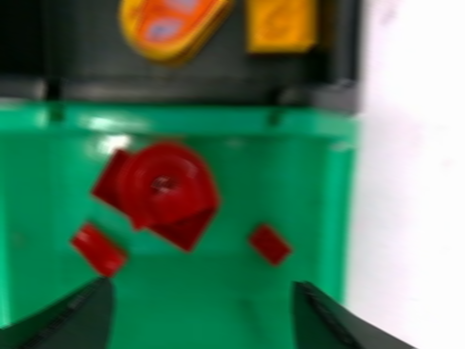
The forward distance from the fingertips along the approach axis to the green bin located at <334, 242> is 7 cm.
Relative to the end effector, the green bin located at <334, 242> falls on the right.
